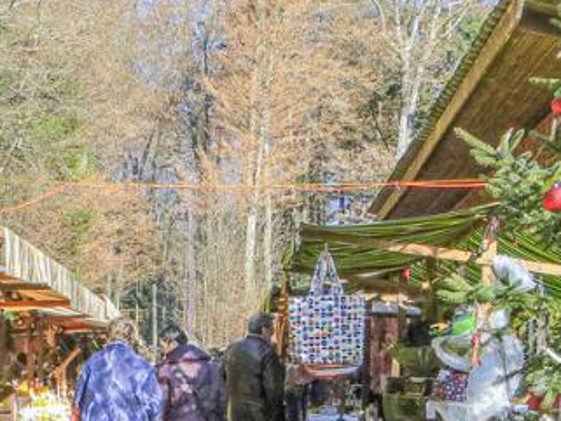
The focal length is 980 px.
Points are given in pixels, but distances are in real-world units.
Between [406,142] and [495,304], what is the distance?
2531cm

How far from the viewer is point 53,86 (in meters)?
21.2

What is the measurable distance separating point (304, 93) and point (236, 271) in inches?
252

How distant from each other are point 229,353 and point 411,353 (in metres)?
1.62

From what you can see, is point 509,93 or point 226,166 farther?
point 226,166

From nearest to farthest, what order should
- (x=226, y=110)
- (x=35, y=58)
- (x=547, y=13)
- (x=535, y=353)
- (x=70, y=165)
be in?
(x=535, y=353) < (x=547, y=13) < (x=35, y=58) < (x=70, y=165) < (x=226, y=110)

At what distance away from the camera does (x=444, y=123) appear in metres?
9.46

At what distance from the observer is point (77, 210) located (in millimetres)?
27042

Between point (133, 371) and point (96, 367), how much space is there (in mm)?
280

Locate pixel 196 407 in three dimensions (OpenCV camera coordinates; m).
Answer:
(-0.67, 1.59, 7.81)

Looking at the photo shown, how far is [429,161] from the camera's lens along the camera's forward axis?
36.1 ft

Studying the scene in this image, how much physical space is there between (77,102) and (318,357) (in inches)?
626

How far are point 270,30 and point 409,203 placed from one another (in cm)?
1906

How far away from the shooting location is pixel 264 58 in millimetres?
31715

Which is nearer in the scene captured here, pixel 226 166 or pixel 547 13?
pixel 547 13

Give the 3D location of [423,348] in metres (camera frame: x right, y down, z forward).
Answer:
(1.24, 1.21, 8.71)

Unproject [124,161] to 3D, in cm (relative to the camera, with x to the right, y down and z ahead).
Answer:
(-617, -196, 3879)

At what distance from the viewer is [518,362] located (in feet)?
21.4

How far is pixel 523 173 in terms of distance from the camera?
3874mm

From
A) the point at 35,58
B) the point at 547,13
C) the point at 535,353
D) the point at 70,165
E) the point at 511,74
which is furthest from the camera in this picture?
the point at 70,165

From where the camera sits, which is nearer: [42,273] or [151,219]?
[42,273]

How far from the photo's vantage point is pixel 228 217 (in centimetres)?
3500

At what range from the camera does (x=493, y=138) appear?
10.3m
